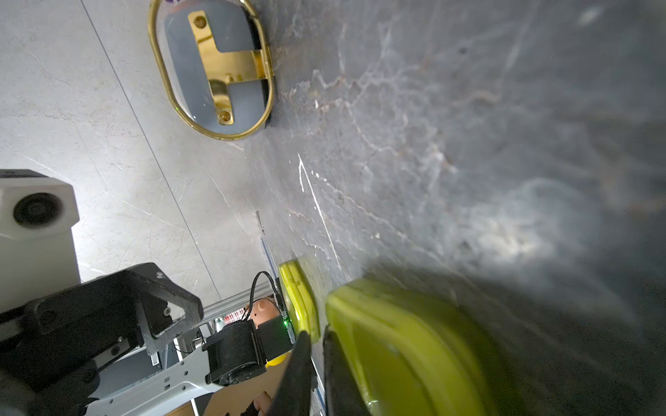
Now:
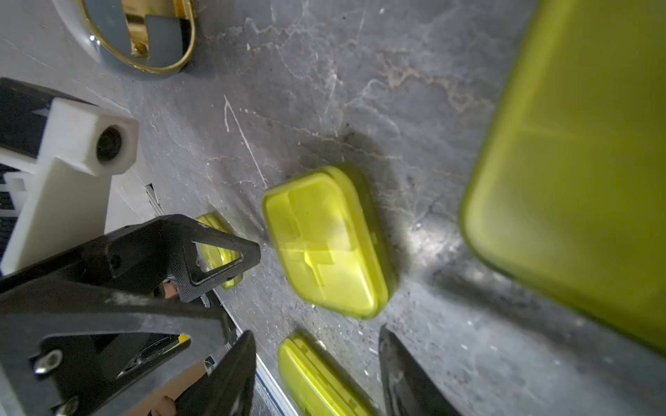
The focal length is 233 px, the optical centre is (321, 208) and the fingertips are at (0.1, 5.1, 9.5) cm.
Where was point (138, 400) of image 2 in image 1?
out of view
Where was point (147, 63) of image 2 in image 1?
[230, 131]
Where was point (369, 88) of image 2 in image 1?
[530, 195]
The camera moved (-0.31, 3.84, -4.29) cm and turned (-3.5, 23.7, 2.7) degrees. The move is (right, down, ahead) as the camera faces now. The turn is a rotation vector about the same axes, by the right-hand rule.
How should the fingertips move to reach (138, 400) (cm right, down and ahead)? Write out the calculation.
Match in image 1: out of view, so can't triangulate
Depth ≈ 11.1 cm
Right of the camera ≈ -8.7 cm
Down from the camera ≈ 8.5 cm
Offset = (right, down, depth) - fingertips = (-8.7, 8.5, 11.1) - (0.1, 5.1, 9.5) = (-8.8, 3.4, 1.6) cm
Between the fingers? no
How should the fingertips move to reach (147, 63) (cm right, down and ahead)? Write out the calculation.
Match in image 1: (230, 131)
Lens distortion: small
Corrected for the turn = (230, 131) rotated by (3.5, -23.7, -2.7) degrees = (76, 95)
Shift in x = 76 - 147 = -71 px
Pixels from centre = 76 - 321 = -245 px
Depth = (focal length · move right - pixels from centre · move ahead) / shift = (233 · (-0.31) - (-245) · (-4.29)) / (-71) = (-72.23 - 1051.05) / (-71) = -1123.28 / (-71) = 15.8 cm
Right of the camera ≈ -11.8 cm
Down from the camera ≈ -9.2 cm
Offset = (right, down, depth) - fingertips = (-11.8, -9.2, 15.8) - (0.1, 5.1, 9.5) = (-11.9, -14.3, 6.3) cm
Between the fingers? no
